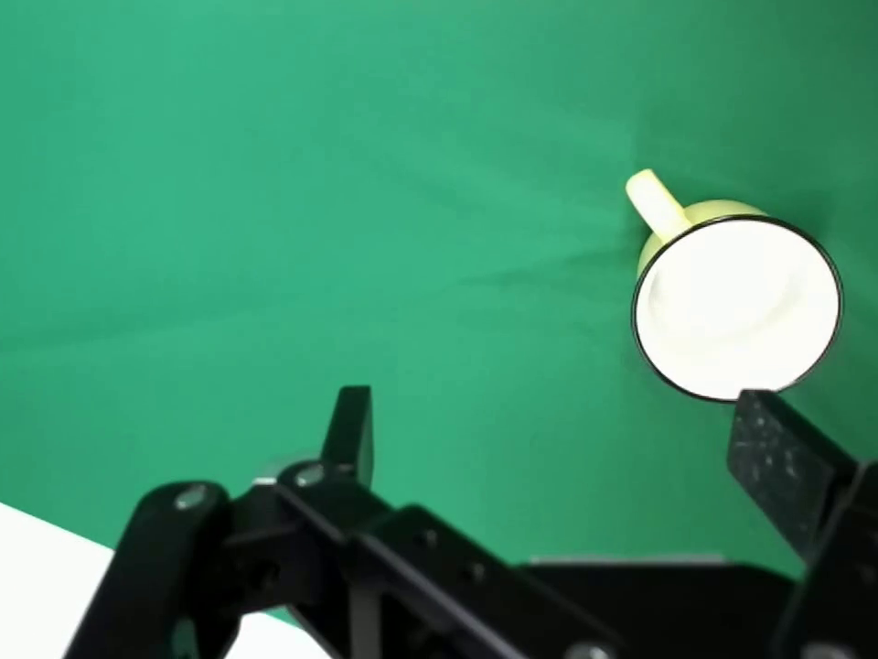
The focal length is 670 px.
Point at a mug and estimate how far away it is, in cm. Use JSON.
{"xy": [738, 289], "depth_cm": 38.3}
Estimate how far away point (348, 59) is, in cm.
41.1
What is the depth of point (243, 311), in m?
0.49
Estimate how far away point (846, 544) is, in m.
0.09
